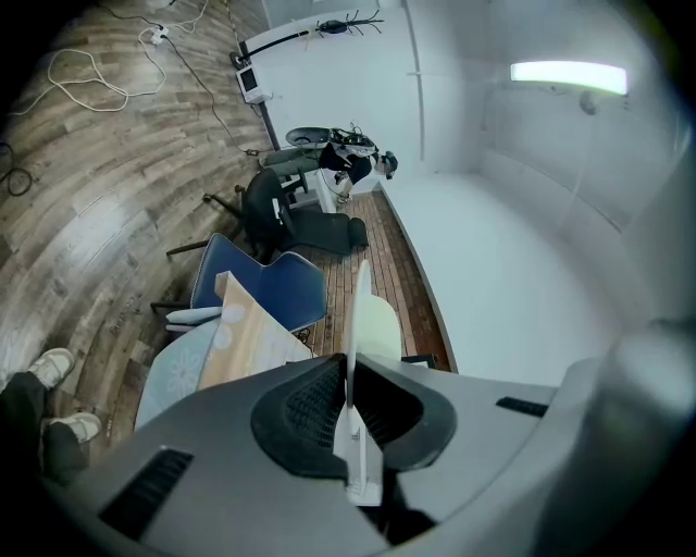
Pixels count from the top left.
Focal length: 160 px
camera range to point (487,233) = 1.113 meters.
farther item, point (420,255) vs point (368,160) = Point (368,160).
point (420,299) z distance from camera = 1.014 meters.
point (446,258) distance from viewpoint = 1.032 meters.
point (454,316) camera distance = 0.765 meters.
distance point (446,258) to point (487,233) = 0.556 meters.
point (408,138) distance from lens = 1.826 meters.
